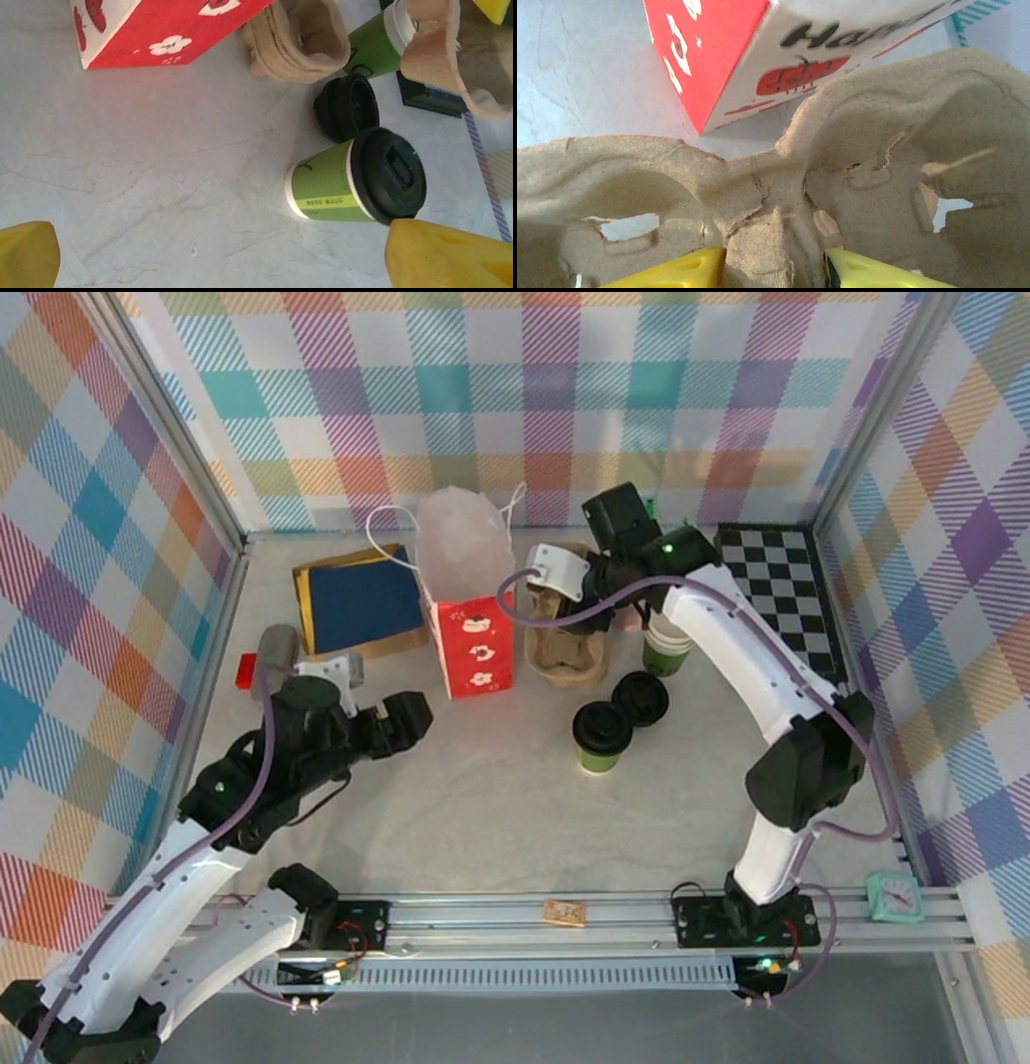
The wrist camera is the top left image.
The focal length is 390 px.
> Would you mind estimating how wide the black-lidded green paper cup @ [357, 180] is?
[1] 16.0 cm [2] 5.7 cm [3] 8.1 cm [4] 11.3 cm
3
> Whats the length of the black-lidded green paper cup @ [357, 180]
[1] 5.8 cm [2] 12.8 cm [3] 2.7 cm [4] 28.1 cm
2
